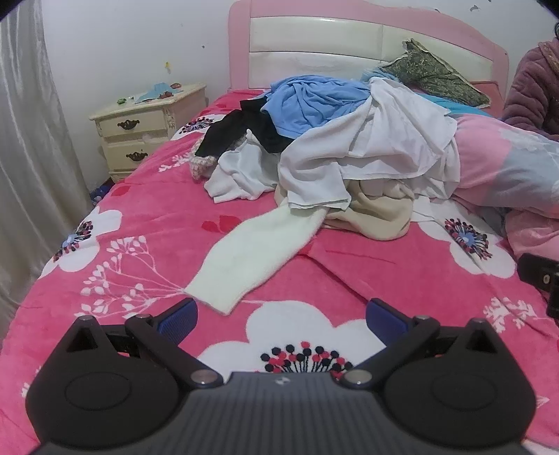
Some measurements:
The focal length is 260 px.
Query: How far does the spot at (261, 89) lie from the point of view of this shot?
Result: 114.3 centimetres
Query: I'm trying to tell which is farther from the camera, the pink floral bedspread at pixel (349, 273) or the cream nightstand at pixel (146, 126).
Result: the cream nightstand
Query: closest to cam between the blue garment at pixel (307, 101) and the green patterned pillow at pixel (433, 73)?
Result: the blue garment
Query: Any idea how far the green patterned pillow at pixel (433, 73) is from the blue garment at pixel (307, 101)?
Result: 85.2 centimetres
Query: Distance of the pink headboard at pixel (349, 39) from the lens?
Result: 93.3 centimetres
